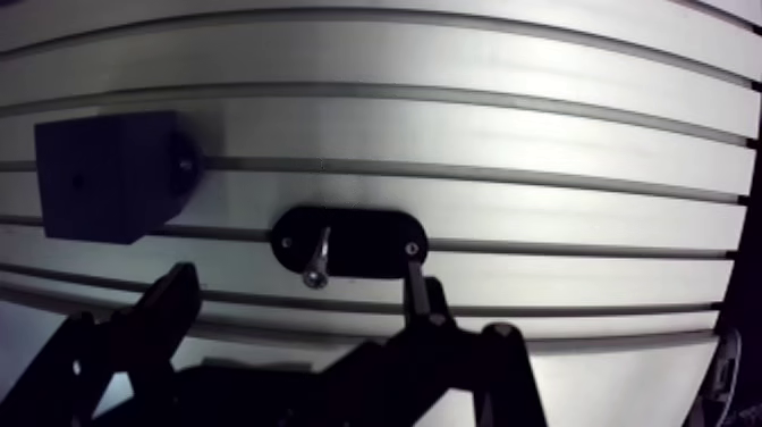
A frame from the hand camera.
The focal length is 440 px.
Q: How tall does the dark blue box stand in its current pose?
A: 7.1 centimetres.
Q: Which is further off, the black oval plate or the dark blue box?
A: The black oval plate.
